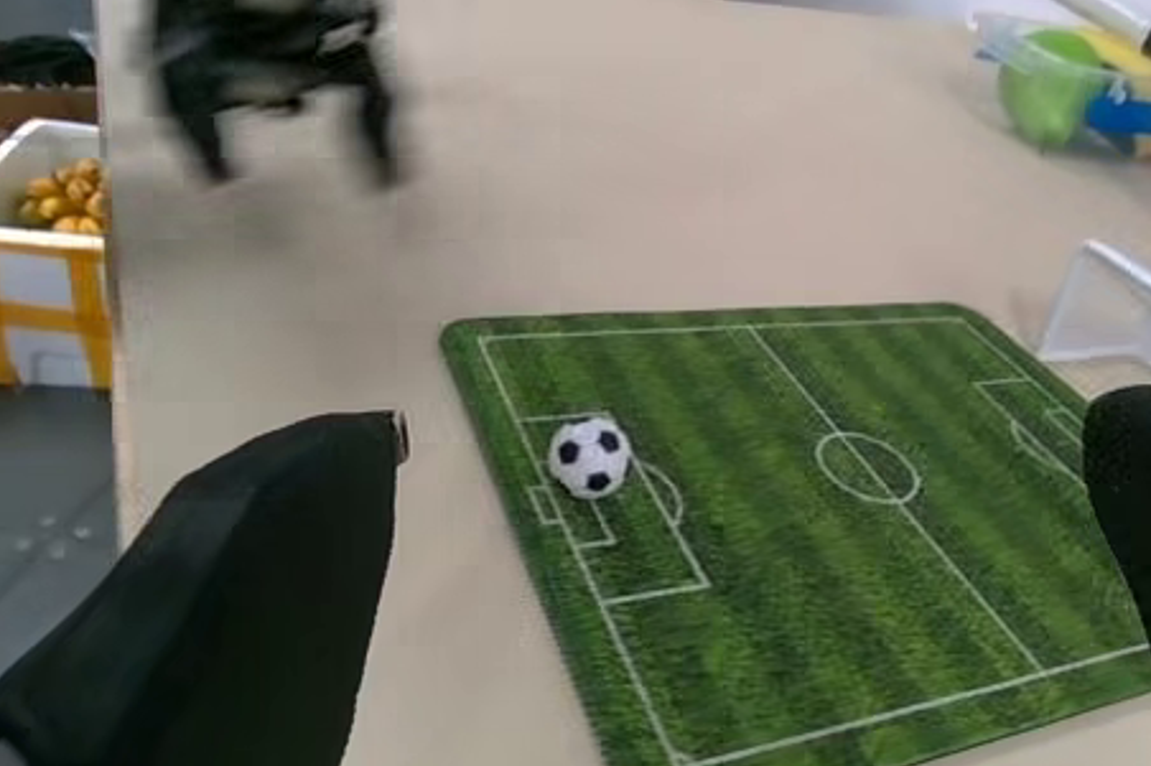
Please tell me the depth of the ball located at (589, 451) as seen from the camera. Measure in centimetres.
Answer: Its depth is about 27.8 centimetres.
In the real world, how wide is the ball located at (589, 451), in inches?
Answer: Probably around 0.9 inches.
